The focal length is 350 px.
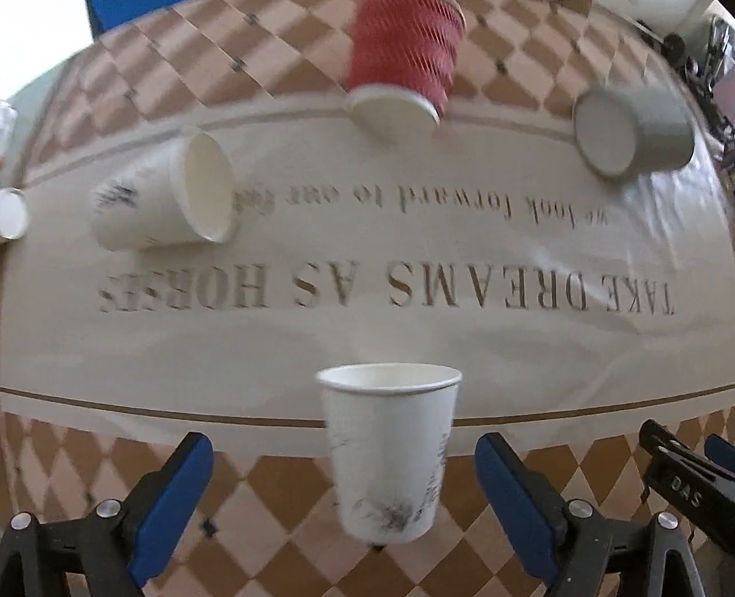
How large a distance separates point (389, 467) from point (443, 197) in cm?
18.1

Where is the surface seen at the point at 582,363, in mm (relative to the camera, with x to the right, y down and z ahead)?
(160, 43, 221)

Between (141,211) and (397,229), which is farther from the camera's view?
(397,229)

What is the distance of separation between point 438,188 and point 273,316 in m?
0.146

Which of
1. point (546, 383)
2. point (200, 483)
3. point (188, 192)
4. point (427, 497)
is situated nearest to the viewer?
point (200, 483)

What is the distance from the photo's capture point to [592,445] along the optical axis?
0.692 ft

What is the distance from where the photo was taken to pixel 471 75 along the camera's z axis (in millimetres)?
264

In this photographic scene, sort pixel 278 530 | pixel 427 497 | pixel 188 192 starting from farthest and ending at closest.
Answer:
pixel 278 530, pixel 188 192, pixel 427 497

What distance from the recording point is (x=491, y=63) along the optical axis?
10.58 inches

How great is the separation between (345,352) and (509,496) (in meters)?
0.150

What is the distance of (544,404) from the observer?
216mm

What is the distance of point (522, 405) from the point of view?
21.5cm

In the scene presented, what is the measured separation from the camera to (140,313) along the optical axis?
22.1cm

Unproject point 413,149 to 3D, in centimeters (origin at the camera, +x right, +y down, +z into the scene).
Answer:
(3.5, -11.2, 24.6)

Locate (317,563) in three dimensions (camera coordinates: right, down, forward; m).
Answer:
(-0.032, 0.183, 0.192)

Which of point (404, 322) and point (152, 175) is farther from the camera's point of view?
point (404, 322)

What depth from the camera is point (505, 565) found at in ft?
0.632

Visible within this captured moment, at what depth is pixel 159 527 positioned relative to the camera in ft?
0.200

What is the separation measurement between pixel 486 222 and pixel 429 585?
267mm

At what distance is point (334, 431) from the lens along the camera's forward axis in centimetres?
16.0

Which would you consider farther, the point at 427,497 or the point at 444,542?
the point at 444,542

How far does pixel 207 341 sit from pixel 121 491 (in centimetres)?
14.9

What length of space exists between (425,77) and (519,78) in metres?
0.151
